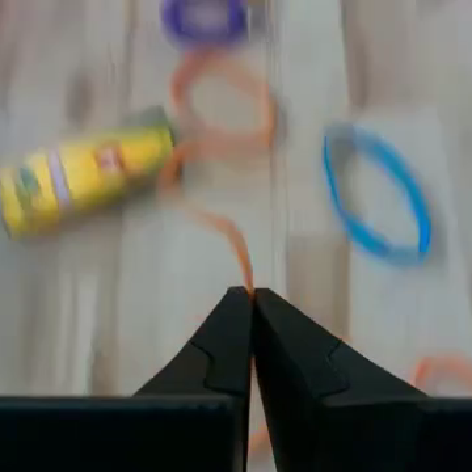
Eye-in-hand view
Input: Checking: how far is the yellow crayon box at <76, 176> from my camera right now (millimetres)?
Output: It's roughly 221 millimetres from the lens.
